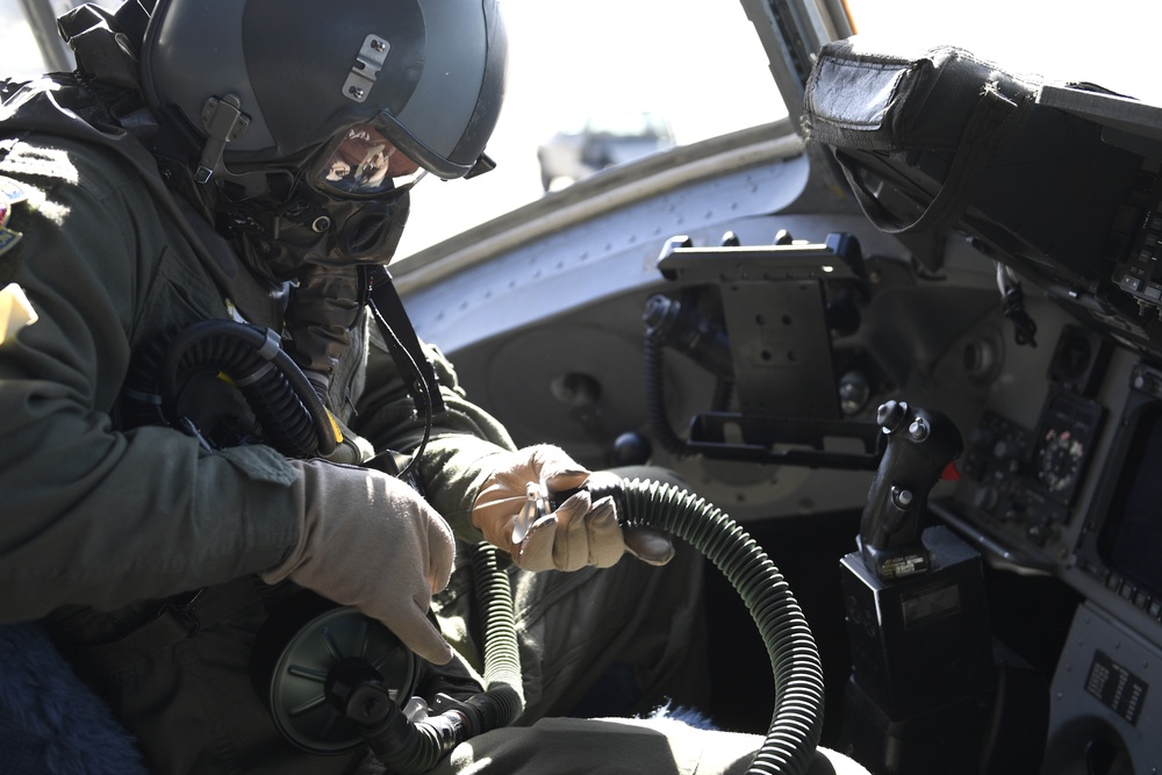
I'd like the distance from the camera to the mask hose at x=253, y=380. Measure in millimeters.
The mask hose at x=253, y=380 sits about 1185 mm away.
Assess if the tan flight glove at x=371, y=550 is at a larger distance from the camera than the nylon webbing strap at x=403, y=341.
No.
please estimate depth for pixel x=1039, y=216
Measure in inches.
It's roughly 49.7 in from the lens.
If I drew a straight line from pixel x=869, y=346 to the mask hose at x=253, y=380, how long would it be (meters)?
The distance is about 0.741 m.
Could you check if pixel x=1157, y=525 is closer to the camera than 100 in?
Yes.
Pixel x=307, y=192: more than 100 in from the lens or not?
No.
